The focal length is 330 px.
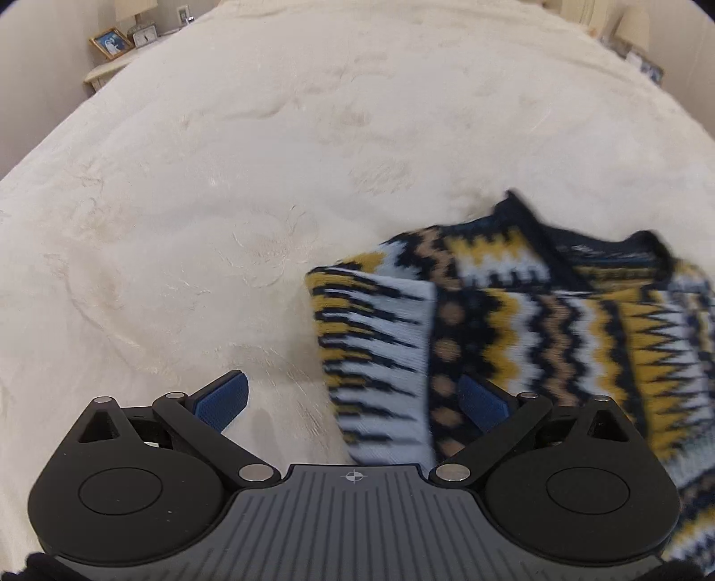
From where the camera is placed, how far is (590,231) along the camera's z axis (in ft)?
0.710

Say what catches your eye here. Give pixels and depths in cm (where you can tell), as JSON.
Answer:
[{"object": "knit sweater", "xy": [558, 322]}, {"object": "cream plush bedspread", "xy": [223, 178], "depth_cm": 23.0}]

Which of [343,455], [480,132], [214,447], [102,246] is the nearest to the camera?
[214,447]

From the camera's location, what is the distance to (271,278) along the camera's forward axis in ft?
0.605

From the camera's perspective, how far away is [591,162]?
0.262 m

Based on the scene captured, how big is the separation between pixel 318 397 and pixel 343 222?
0.111m

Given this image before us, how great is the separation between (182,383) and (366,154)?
0.688 feet

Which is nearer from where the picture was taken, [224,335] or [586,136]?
[224,335]

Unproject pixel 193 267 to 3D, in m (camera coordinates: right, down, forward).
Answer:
(-0.098, -0.020, 0.187)

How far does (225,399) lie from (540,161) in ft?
1.020

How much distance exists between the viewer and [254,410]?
14.6 cm

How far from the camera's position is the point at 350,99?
26.9 centimetres

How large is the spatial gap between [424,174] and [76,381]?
0.279 m

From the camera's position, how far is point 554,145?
0.863ft

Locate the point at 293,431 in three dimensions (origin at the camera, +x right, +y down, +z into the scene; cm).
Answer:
(-2.8, 6.1, 14.3)

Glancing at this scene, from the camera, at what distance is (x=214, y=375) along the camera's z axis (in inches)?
6.02

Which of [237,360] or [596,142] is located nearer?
[237,360]

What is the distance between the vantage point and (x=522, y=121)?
10.53 inches
